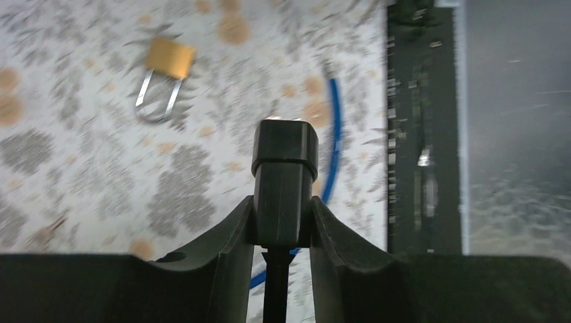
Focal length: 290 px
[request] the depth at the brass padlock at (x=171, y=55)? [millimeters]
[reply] It's about 389 millimeters away.
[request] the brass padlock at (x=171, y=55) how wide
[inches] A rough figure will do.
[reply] I'd estimate 2 inches.
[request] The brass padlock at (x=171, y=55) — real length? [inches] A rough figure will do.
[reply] Estimated 4 inches.
